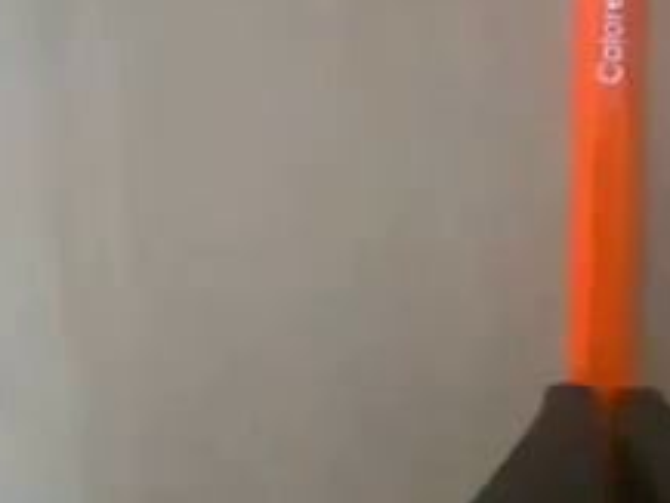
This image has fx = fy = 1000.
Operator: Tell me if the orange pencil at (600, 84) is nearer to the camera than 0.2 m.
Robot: Yes.
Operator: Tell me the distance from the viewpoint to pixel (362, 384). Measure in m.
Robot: It's 0.113 m away.
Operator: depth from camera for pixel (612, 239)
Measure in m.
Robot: 0.101 m.
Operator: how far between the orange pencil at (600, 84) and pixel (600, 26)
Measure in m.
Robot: About 0.006 m apart.
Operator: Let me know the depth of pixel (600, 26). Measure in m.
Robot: The camera is 0.102 m from pixel (600, 26).
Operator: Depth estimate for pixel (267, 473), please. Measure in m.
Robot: Estimated at 0.118 m.
